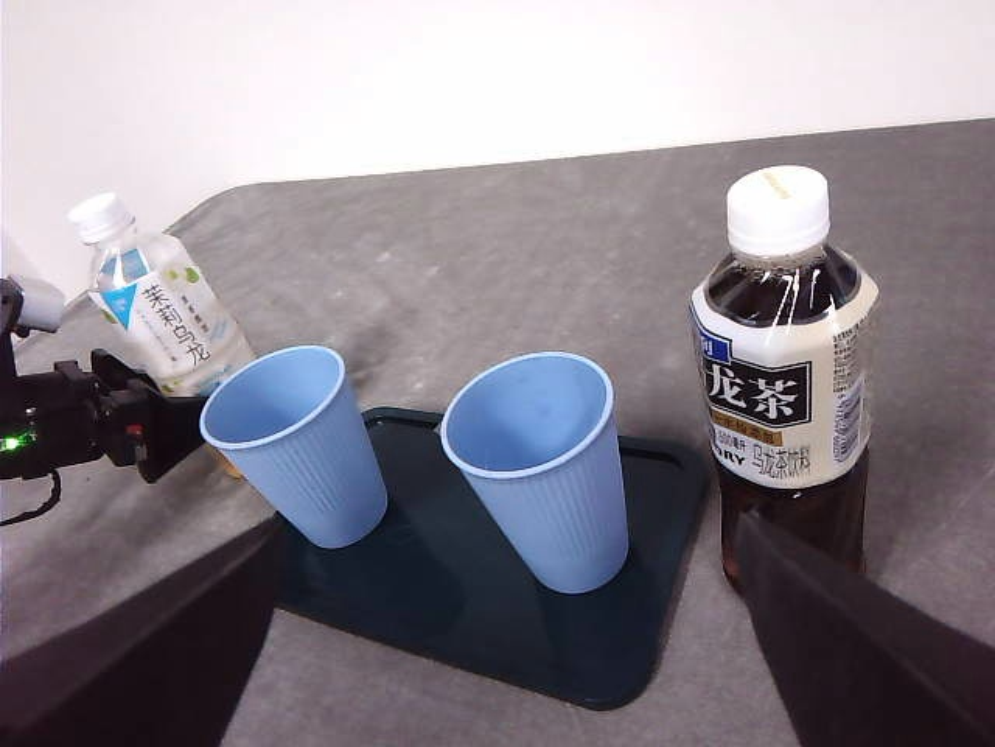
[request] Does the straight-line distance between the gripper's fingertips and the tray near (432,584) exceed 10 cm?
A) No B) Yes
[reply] B
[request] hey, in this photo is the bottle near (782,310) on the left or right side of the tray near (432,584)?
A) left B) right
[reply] B
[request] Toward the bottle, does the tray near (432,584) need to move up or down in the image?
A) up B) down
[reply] A
